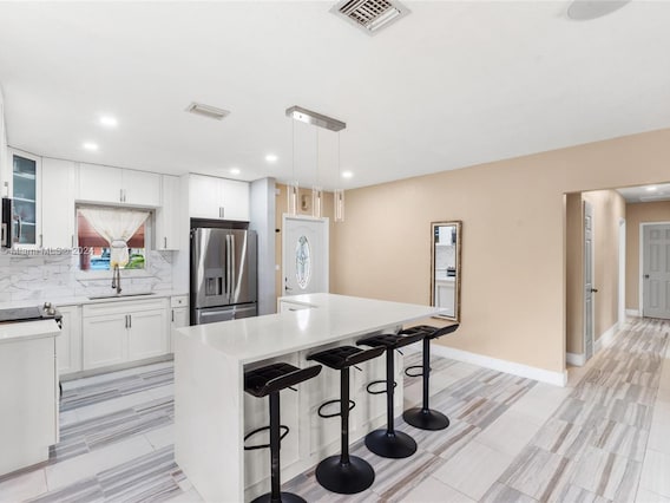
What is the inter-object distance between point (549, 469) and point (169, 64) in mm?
3469

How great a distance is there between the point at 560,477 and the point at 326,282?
167 inches

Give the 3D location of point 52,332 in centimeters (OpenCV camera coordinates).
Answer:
(-193, 55, 234)

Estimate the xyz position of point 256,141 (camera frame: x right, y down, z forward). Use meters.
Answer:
(-0.76, -1.06, 3.38)

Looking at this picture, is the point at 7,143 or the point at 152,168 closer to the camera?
the point at 7,143

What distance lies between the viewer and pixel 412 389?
3663 mm

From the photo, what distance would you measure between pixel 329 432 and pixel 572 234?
3718mm

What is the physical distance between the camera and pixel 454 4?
5.16ft

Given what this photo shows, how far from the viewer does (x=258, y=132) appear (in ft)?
10.3

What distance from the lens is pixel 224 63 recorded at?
1997 millimetres

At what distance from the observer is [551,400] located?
3455 mm

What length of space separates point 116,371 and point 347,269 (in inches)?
142

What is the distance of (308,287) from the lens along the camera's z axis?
594 cm

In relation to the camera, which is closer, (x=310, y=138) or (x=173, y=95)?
(x=173, y=95)

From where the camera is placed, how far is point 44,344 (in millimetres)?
2326

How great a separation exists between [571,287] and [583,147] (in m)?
1.71

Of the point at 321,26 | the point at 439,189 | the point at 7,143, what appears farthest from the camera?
the point at 439,189

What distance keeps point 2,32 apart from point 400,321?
113 inches

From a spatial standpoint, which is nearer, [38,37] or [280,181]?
[38,37]

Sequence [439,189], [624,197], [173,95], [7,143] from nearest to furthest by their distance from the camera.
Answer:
[173,95] → [7,143] → [439,189] → [624,197]

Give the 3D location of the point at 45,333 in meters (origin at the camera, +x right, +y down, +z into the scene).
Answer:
(-1.95, 0.55, 2.31)

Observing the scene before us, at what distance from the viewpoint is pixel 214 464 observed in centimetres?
197

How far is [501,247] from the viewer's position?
422 cm
